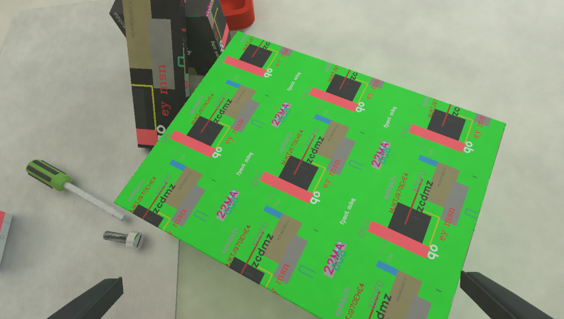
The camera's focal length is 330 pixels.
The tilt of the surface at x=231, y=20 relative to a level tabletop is 90°.
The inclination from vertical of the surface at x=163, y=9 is 47°.
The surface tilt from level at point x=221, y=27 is 90°.
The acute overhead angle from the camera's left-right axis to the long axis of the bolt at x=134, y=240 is 10°.
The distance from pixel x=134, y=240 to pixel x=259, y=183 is 0.139 meters.
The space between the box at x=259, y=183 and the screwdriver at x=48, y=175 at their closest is 0.038 meters.
